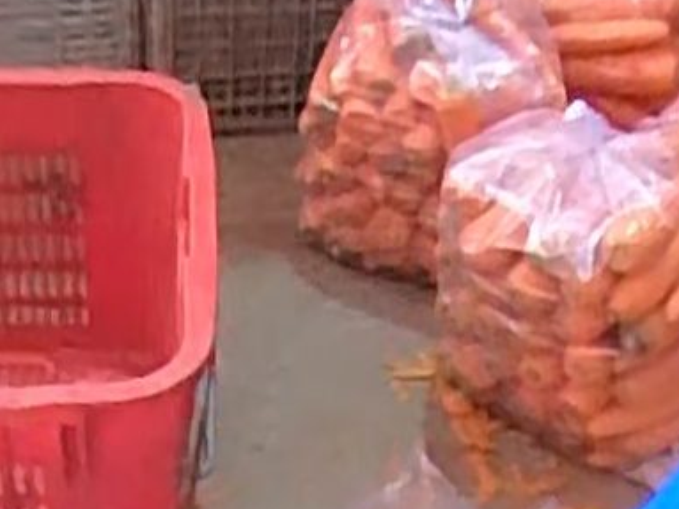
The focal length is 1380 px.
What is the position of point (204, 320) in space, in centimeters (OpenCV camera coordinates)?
(-10.1, 5.0, 105.6)

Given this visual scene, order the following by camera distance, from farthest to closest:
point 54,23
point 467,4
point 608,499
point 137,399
point 54,23, point 467,4, point 608,499, point 137,399

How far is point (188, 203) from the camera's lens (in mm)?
1160

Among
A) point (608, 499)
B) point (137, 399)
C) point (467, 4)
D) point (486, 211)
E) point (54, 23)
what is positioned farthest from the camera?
point (54, 23)

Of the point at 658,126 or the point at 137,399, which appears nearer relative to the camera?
the point at 137,399

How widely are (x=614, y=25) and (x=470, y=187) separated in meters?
0.440

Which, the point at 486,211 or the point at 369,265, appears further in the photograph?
the point at 369,265

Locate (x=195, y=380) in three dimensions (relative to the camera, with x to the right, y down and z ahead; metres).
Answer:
(-0.096, 0.084, 0.939)

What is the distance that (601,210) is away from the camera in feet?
3.667

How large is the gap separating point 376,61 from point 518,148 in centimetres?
27.8

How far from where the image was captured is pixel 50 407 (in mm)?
917

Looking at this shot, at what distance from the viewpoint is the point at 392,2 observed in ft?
4.655

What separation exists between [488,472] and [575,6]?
0.536m

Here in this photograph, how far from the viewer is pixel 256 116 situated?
6.164 ft

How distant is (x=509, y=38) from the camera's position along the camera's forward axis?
1463 mm

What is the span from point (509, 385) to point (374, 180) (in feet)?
0.929

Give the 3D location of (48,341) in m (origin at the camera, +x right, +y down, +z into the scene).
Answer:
(-0.295, 0.089, 1.440)

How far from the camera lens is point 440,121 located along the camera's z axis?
1422 millimetres

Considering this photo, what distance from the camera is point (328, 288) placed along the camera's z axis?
1.557 m

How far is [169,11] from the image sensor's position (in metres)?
1.979

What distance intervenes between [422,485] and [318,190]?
45.2cm

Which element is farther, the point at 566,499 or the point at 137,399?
the point at 566,499

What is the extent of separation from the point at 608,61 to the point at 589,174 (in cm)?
38.6
